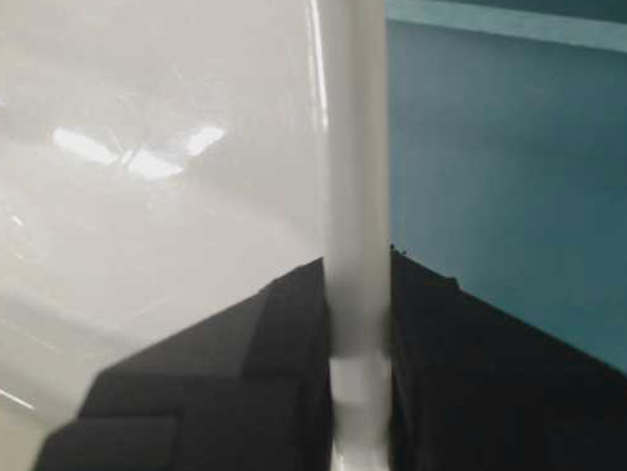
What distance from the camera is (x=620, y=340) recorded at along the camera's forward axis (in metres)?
0.416

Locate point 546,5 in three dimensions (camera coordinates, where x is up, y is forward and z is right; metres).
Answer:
(0.097, 0.344, 0.099)

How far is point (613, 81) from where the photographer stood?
13.60 inches

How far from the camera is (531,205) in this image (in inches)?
15.82

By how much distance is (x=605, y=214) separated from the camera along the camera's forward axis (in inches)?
15.06

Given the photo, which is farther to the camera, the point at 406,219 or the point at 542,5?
the point at 406,219

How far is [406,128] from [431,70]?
36 mm

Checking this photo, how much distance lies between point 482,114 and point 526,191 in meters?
0.045

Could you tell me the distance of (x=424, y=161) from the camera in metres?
0.421

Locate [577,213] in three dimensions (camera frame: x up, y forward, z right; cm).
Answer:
(1.1, 39.0, 12.8)

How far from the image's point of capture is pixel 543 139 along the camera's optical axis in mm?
379

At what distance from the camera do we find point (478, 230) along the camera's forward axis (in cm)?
42.5

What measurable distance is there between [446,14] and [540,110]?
6.2 cm

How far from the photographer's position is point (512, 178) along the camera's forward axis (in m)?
0.399

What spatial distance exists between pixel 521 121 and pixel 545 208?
4.7cm

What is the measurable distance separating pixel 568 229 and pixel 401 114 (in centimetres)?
10.2

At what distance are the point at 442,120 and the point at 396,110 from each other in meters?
0.025

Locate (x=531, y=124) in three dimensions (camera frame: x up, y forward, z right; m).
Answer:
(0.052, 0.379, 0.102)

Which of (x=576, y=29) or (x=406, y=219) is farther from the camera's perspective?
(x=406, y=219)

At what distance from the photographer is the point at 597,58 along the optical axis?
344 mm
